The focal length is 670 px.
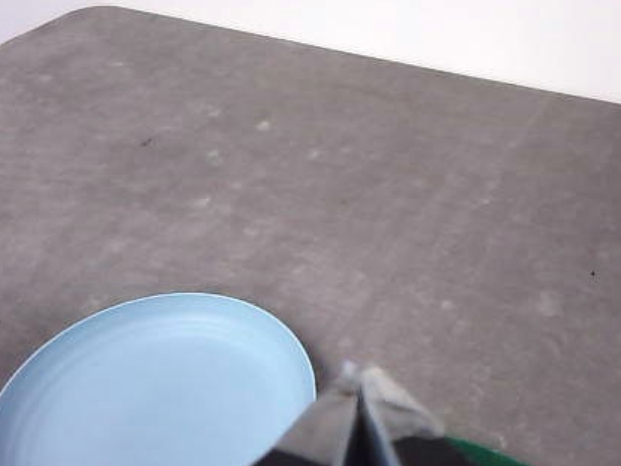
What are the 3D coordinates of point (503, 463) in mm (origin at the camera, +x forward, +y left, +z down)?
(360, -106, 127)

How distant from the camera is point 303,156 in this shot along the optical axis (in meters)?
0.684

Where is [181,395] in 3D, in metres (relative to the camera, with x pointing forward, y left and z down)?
(0.451, 0.085, 0.108)

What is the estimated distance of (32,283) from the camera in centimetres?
56.0

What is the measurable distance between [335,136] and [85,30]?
45.5 centimetres

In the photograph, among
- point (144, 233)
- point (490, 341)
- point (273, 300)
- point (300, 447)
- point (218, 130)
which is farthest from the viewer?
point (218, 130)

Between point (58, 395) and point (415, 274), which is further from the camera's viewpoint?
point (415, 274)

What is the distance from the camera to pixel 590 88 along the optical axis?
740 millimetres

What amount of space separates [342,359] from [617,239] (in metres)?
0.261

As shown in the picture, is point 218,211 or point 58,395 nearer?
point 58,395

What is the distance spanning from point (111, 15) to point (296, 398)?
29.92 inches

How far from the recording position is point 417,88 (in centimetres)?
78.5

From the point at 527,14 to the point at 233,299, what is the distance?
0.475 m

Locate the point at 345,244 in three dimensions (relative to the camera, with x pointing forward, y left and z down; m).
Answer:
(0.571, -0.030, 0.010)

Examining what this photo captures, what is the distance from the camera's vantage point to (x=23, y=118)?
77.6 centimetres

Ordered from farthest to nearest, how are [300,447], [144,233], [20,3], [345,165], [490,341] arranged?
[20,3]
[345,165]
[144,233]
[490,341]
[300,447]

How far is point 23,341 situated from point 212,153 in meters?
0.272

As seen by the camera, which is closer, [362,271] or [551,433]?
[551,433]

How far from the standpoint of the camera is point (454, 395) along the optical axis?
17.37 inches

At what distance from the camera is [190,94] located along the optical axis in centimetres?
80.1

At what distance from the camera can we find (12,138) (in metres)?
0.744

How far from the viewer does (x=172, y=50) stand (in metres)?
0.905

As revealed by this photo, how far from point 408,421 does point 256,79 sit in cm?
75.7
